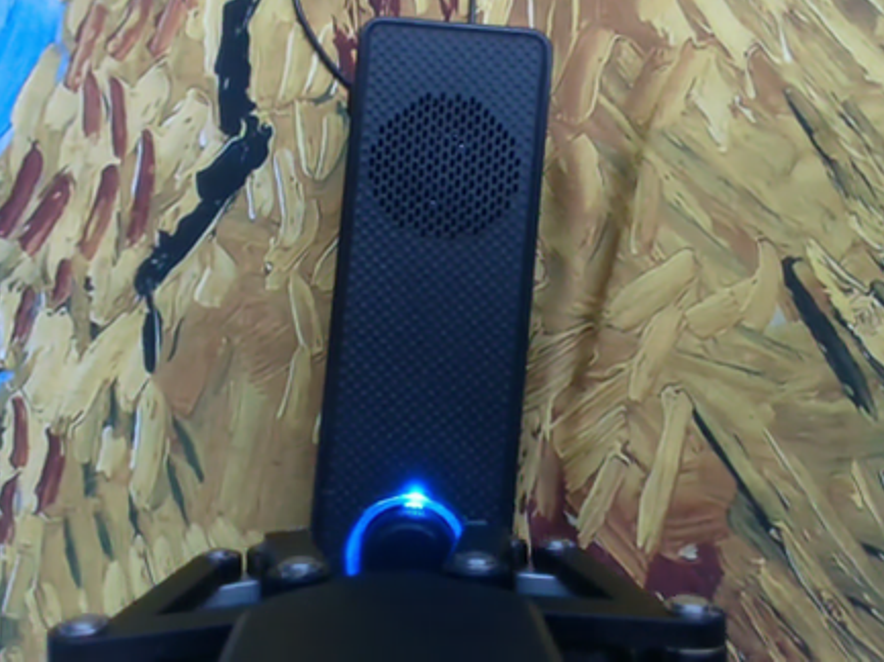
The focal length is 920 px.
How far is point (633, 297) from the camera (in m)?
0.328
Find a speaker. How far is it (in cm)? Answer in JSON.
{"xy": [419, 448], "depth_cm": 26.5}
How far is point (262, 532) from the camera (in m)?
0.314
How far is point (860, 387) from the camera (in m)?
0.333
